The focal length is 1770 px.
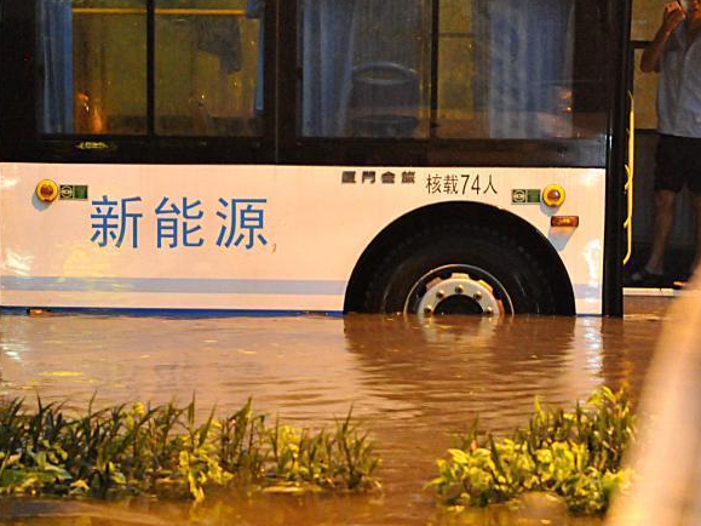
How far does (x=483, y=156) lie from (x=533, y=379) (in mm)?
2016

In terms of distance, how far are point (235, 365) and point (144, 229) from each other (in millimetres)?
1638

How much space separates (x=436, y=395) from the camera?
31.2ft

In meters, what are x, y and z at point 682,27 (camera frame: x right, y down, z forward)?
(2.36, -1.67, 12.61)

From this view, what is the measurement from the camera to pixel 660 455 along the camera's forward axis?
17.1ft

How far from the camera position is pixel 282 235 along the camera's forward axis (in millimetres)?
11535

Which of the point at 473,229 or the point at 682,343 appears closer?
the point at 682,343

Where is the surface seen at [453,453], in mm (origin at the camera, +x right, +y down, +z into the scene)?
(426, 789, 7345)

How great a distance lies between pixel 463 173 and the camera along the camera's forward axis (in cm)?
1145

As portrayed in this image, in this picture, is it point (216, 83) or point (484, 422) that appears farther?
point (216, 83)

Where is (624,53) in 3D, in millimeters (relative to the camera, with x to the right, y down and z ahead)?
(1750, -1336, 11357)

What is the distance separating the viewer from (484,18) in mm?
11435

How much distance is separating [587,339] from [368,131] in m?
1.95

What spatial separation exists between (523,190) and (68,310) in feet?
10.2

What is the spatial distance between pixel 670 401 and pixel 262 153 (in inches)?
261

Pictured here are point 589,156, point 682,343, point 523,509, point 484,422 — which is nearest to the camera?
point 682,343

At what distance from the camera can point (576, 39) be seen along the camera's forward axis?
11409 mm

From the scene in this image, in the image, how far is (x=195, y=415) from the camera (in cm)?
875

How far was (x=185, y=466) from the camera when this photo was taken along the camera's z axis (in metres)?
7.48

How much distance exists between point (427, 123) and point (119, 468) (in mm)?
4606

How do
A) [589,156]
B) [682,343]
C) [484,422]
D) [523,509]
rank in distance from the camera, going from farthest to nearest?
[589,156] → [484,422] → [523,509] → [682,343]

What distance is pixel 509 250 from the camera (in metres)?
11.6

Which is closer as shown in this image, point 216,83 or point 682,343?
point 682,343
